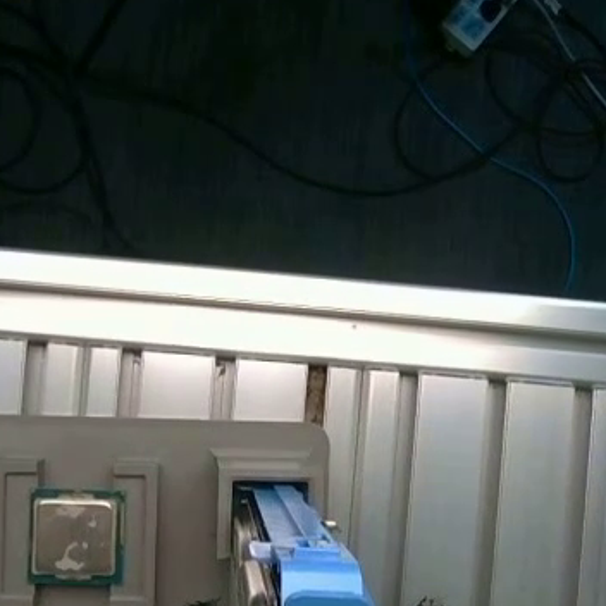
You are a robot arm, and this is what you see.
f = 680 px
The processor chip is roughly 3.5 cm across.
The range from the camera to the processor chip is 26.4 cm.
